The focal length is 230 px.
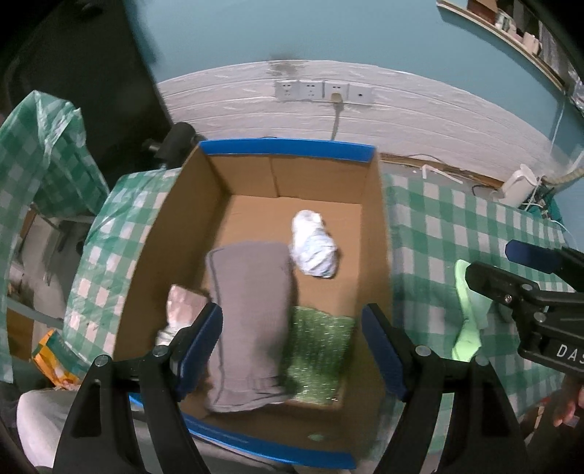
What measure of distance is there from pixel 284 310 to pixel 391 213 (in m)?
0.20

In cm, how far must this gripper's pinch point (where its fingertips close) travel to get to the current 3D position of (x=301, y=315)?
12.5

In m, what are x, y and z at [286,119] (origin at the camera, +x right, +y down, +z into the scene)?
(-0.016, -0.498, 0.788)

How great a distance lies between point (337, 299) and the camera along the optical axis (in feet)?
0.87

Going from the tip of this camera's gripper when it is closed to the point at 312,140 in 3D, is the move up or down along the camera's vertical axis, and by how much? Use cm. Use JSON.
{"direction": "up", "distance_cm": 15.5}

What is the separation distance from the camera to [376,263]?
20.0 centimetres

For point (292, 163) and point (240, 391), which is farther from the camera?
point (292, 163)

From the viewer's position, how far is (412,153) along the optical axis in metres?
0.81

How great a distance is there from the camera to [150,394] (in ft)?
0.15

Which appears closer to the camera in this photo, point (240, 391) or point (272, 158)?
point (240, 391)

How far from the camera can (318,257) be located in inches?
9.43

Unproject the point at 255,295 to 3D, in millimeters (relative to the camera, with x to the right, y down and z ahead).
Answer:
(-37, 53, 232)

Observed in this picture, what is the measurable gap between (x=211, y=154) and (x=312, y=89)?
1.951ft

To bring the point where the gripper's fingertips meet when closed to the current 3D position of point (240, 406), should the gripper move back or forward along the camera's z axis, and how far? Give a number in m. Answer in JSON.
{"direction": "forward", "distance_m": 0.025}

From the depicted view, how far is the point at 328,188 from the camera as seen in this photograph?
0.30 m

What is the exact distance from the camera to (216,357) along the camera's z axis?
19.9 cm

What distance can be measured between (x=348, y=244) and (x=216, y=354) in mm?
214

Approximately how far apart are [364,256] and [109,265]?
0.43 m

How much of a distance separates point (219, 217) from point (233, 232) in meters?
0.04

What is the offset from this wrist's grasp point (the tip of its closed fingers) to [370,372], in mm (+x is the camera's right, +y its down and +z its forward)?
(65, 67, 20)

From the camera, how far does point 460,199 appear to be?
0.990 ft

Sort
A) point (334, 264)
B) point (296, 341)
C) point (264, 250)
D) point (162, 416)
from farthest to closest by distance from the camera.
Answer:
1. point (264, 250)
2. point (334, 264)
3. point (296, 341)
4. point (162, 416)

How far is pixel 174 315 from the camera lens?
0.717ft

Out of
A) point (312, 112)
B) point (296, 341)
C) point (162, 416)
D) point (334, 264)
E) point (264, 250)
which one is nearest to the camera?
point (162, 416)

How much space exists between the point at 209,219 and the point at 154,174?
0.21 meters

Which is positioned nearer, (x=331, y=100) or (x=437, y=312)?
(x=437, y=312)

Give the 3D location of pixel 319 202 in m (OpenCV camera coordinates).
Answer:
(0.044, -0.064, 0.331)
